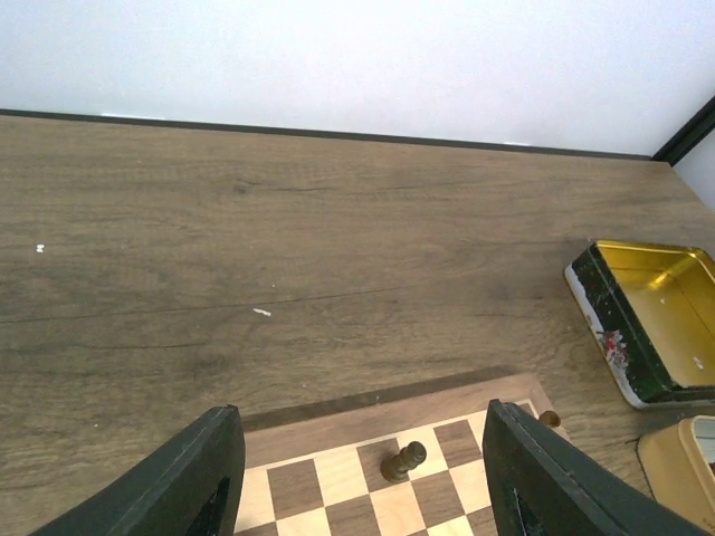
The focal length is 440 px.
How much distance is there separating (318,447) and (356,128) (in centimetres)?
42.2

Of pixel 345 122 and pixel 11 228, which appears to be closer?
pixel 11 228

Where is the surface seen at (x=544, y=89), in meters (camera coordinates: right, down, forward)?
(0.256, -0.255, 0.608)

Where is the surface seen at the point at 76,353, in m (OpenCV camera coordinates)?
(-0.203, 0.058, 0.308)

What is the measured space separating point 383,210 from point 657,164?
558mm

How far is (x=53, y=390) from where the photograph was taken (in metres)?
0.290

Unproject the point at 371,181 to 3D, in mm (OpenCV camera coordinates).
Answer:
(11, -105, 508)

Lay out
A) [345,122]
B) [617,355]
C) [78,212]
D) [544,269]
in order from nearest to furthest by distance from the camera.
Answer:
[78,212], [617,355], [544,269], [345,122]

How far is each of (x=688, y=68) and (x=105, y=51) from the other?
77.6cm

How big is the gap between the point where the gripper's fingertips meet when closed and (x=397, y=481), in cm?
22.5

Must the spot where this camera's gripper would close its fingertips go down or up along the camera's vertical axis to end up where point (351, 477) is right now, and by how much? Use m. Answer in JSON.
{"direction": "down", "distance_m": 0.100}

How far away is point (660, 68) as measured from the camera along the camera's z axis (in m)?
0.632

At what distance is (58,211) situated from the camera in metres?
0.371

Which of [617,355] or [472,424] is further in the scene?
[617,355]

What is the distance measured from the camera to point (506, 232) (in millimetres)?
520

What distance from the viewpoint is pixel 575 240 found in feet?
1.803

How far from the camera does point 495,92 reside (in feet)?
1.934

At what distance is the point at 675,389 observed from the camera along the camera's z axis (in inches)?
14.85

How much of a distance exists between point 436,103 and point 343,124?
5.01 inches

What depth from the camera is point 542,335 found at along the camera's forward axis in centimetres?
44.1

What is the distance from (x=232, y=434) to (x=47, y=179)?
1.346ft

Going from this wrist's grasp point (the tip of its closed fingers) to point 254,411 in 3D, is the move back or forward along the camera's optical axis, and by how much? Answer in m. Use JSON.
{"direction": "forward", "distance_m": 0.223}

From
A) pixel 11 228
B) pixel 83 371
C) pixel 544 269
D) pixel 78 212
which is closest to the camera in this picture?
pixel 83 371

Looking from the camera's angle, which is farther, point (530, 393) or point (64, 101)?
point (64, 101)

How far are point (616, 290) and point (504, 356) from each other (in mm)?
138

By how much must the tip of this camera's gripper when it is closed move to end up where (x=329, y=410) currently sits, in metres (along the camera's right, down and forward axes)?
(-0.026, 0.071, 0.239)

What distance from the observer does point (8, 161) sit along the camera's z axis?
388 millimetres
